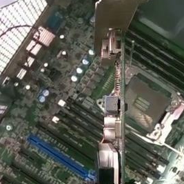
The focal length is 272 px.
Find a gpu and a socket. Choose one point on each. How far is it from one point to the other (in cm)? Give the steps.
Gpu: at (114, 125), depth ≈ 14.9 cm
Socket: at (149, 105), depth ≈ 35.4 cm
Offset across the image ≈ 6.0 cm
Depth offset = 35.4 - 14.9 = 20.5 cm
Total distance = sqrt(offset across the image^2 + depth offset^2) = sqrt(6.0^2 + 20.5^2) = 21.4 cm
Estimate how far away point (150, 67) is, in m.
0.36
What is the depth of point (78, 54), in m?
0.36
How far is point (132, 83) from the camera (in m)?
0.35
